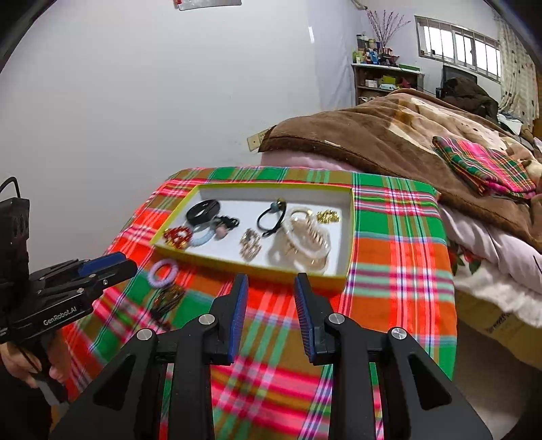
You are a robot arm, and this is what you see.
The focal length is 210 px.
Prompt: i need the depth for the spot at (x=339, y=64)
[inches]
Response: 55.7

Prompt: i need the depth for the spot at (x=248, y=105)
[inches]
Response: 41.7

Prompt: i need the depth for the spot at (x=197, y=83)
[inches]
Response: 31.4

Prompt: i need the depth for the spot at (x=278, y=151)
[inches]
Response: 20.0

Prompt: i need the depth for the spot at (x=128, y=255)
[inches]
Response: 12.5

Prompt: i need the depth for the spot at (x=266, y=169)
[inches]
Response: 16.7

